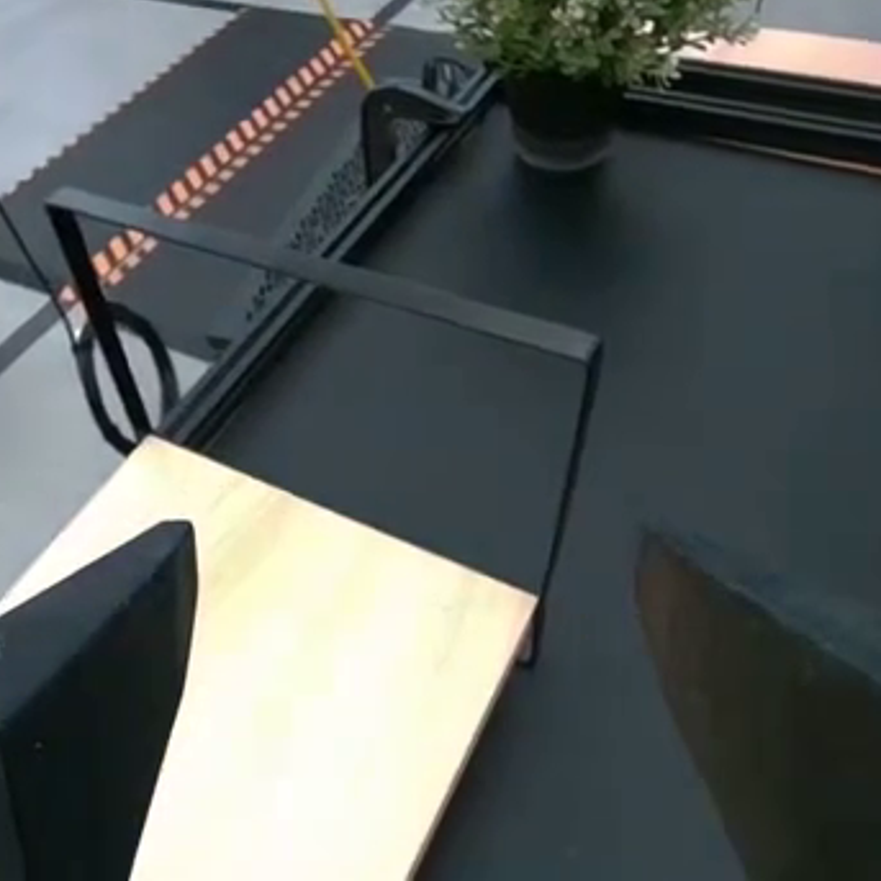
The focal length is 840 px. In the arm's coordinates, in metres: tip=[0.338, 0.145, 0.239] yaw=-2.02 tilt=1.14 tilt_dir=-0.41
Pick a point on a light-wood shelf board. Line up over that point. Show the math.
Light-wood shelf board: pixel (281, 651)
Going straight down, the gripper lands: below the picture
Gap right in the picture ≈ -0.052 m
Gap up in the picture ≈ 0.100 m
Picture right, in the arm's axes = (cos(yaw), sin(yaw)) = (cos(-2.02), sin(-2.02)) = (-0.434, -0.901)
Picture up, in the arm's axes = (-sin(yaw), cos(yaw)) = (0.901, -0.434)
Move = gap right × picture right + gap up × picture up = -0.052 × (-0.434, -0.901) + 0.100 × (0.901, -0.434) = (0.113, 0.003) m
New position = tip + move = (0.338, 0.145) + (0.113, 0.003) = (0.451, 0.148) m
Length of the move = √(0.113² + 0.003²) = 0.113 m
Lined up already (within 0.02 m)? 0.113 ≥ 0.02, so no
